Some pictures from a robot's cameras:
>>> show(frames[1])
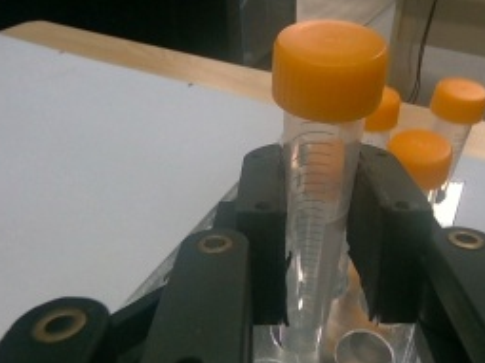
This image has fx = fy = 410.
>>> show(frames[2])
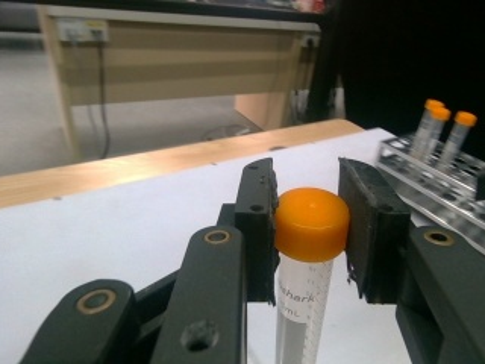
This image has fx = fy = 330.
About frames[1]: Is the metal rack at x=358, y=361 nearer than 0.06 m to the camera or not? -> no
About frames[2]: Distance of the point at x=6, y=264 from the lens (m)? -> 0.310 m
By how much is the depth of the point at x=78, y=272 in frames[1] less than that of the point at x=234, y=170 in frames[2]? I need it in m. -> 0.216 m
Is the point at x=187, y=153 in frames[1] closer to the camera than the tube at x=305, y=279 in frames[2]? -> no
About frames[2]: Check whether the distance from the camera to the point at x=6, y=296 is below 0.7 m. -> yes
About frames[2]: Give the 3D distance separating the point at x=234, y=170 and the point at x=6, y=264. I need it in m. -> 0.275 m
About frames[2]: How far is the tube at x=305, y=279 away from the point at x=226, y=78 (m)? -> 1.698 m
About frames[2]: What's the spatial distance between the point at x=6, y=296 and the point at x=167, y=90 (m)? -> 1.425 m
